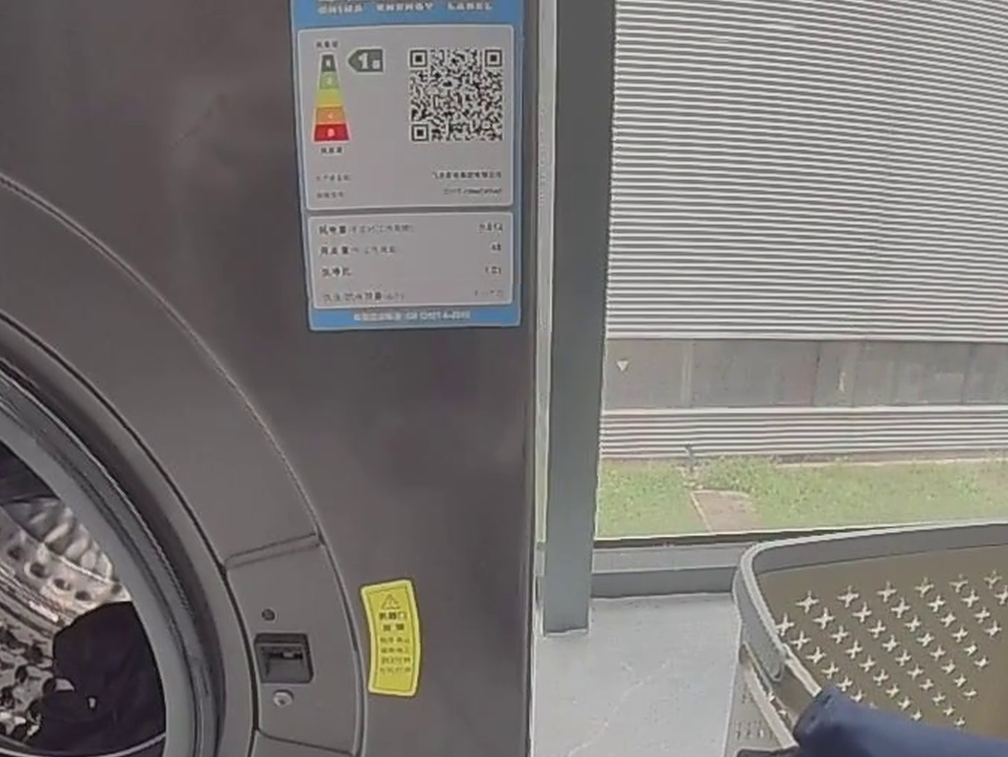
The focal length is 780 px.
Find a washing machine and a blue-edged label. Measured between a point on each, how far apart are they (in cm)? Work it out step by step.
Washing machine: pixel (50, 103), depth ≈ 20.2 cm
Blue-edged label: pixel (406, 138), depth ≈ 21.3 cm
Gap across the image ≈ 11.1 cm
Depth gap = 21.3 − 20.2 = 1.1 cm
Distance = √(gap across the image² + depth gap²) = √(11.1² + 1.1²) = 11.2 cm
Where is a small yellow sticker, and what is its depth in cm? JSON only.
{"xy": [388, 641], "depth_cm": 28.8}
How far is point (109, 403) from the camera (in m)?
0.255
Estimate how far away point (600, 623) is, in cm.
109.9
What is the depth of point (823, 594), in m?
0.621
